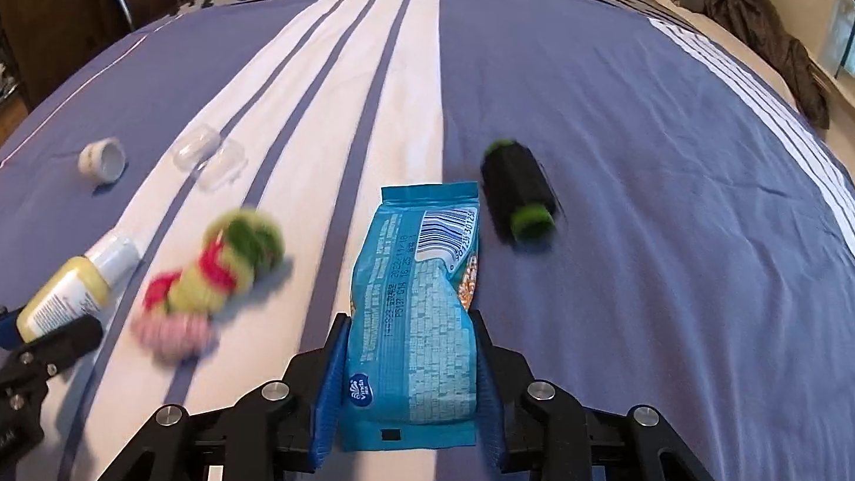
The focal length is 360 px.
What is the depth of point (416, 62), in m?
0.278
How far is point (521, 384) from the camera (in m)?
0.078
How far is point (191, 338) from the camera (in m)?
0.116
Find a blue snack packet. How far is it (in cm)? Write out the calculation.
Position in the image: (417, 273)
Endpoints: (352, 315), (468, 316)
Apparent size = sqrt((468 - 352)^2 + (316 - 315)^2) = 116 px
Physical size ≈ 3.4 cm
Depth = focal length * physical size / apparent size = 360 * 3.4 / 116 = 10.6 cm
